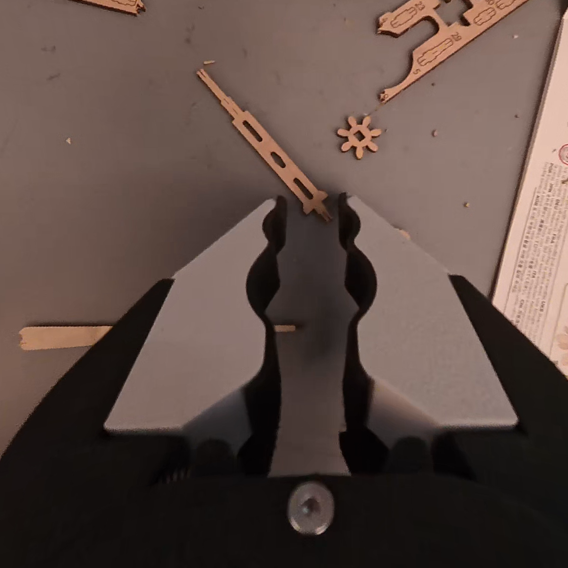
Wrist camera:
What distance separates the small gear @ (358, 136) from the camera?
approximately 14.9 centimeters

Please give distance of the grey table @ (52, 171) from the spot at (130, 363).
approximately 12.2 centimeters

Depth reading at the grey table @ (52, 171)?
approximately 16.3 centimeters

